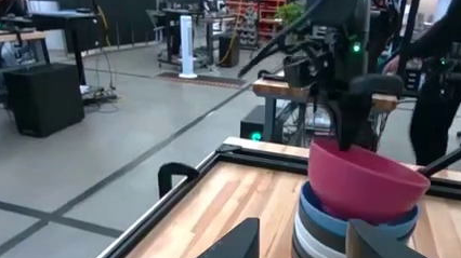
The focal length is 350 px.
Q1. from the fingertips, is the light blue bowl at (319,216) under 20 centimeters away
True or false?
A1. false

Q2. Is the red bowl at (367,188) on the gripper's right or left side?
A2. right

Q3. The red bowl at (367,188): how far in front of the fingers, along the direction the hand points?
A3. 25.0 centimeters

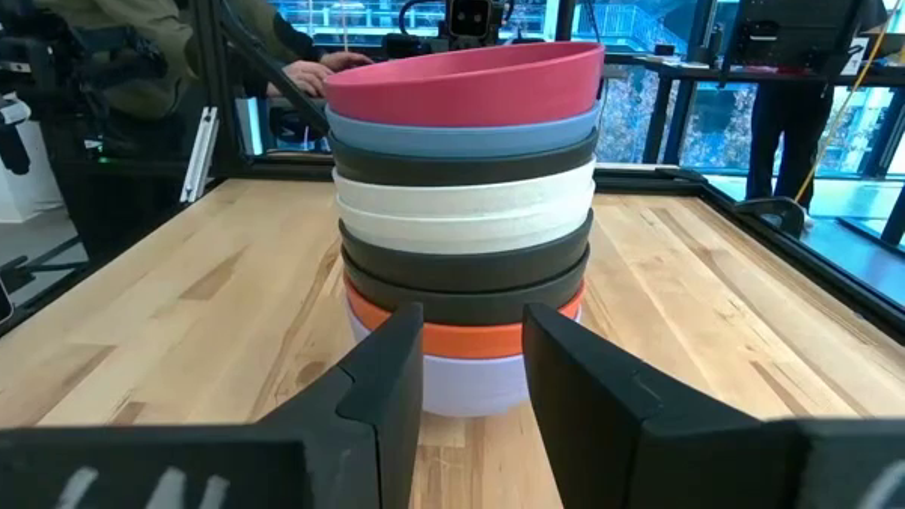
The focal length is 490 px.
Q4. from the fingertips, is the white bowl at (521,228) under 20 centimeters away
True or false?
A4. true

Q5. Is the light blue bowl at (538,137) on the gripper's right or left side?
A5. right

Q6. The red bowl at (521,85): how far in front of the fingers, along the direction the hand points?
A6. 11.5 centimeters

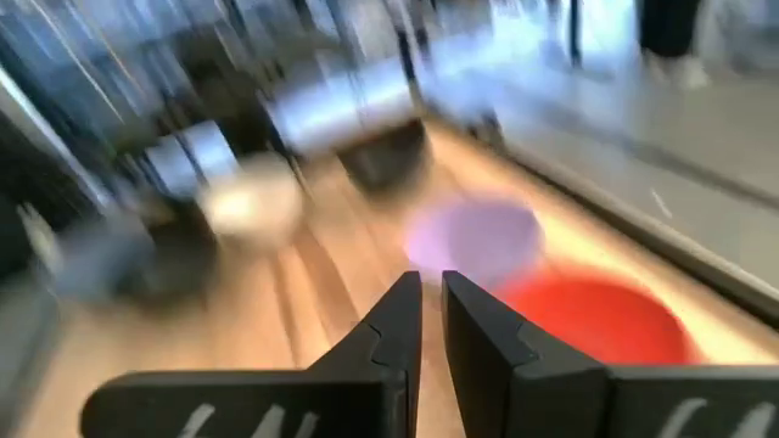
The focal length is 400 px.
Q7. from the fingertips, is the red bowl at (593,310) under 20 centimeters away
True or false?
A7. false

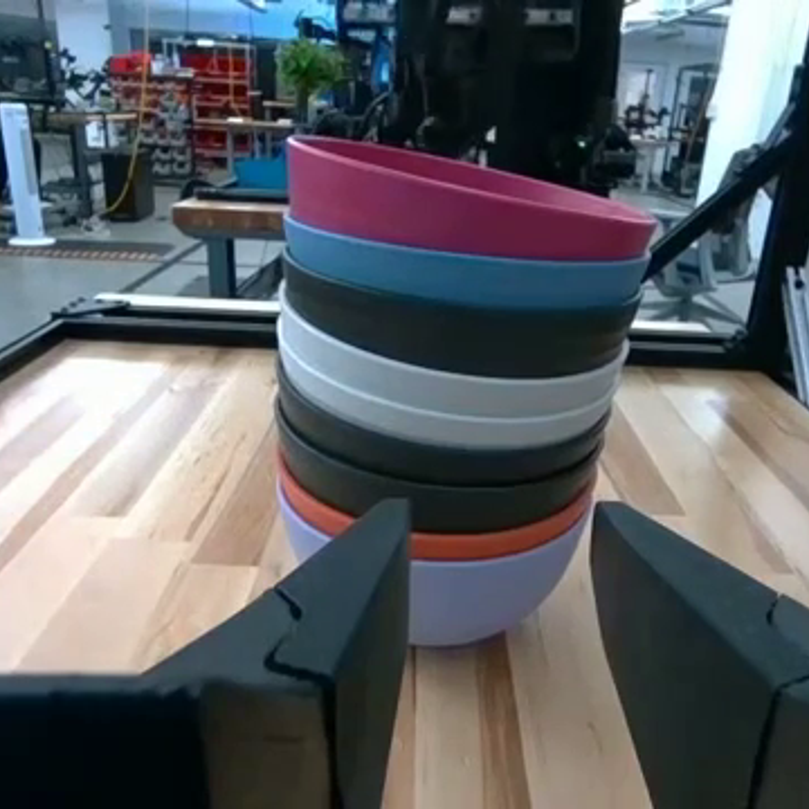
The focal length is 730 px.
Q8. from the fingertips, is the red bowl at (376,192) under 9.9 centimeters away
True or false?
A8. false

